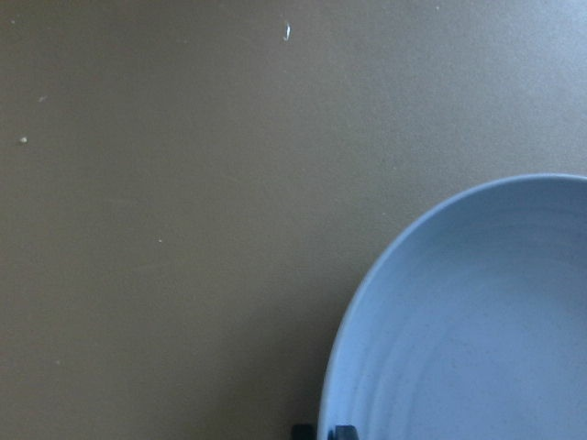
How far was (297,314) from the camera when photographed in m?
0.17

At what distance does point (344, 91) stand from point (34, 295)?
0.499ft

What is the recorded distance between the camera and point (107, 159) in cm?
16.8

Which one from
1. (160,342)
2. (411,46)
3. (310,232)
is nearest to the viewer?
(160,342)

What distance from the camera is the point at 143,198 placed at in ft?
0.55

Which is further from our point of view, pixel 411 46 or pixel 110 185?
pixel 411 46

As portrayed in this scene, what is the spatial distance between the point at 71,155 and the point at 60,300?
5.6 centimetres

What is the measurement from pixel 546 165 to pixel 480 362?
0.346 feet

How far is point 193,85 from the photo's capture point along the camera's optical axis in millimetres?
183

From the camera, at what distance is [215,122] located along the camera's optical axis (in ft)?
0.59

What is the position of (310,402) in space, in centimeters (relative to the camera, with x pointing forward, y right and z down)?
(16.2, 0.6, 6.9)

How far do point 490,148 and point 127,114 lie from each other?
16.7cm

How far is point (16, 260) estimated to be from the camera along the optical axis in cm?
15.3

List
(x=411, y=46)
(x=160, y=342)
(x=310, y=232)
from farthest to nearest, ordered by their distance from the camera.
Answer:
(x=411, y=46) > (x=310, y=232) > (x=160, y=342)

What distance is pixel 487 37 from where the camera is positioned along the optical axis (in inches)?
8.81

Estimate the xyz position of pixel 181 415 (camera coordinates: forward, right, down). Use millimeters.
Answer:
(152, -40, 69)

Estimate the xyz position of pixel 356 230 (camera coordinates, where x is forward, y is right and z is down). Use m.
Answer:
(0.183, 0.027, 0.003)

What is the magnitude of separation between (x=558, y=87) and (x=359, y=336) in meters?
0.17

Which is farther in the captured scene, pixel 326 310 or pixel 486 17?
pixel 486 17

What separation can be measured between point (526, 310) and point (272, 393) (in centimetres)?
11.4

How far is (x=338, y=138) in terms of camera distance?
7.54 inches

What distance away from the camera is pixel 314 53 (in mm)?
199
